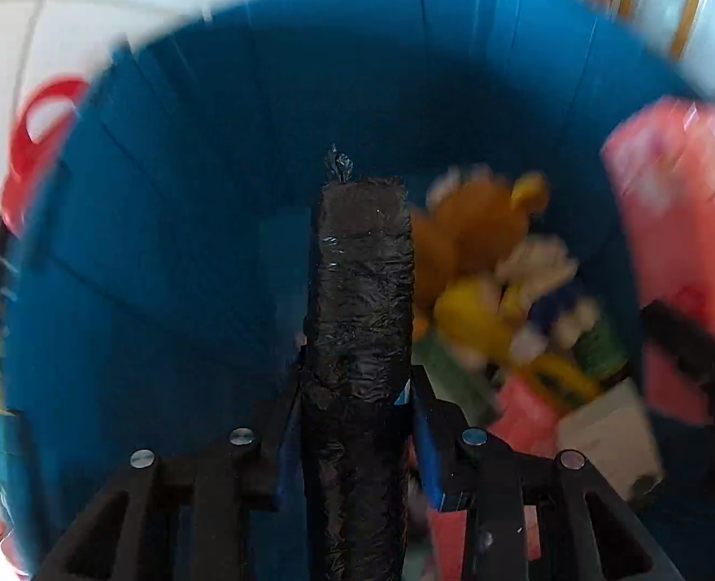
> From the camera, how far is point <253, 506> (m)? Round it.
around 0.06 m
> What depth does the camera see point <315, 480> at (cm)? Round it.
around 10 cm
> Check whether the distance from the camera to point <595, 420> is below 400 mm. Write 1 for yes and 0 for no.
1
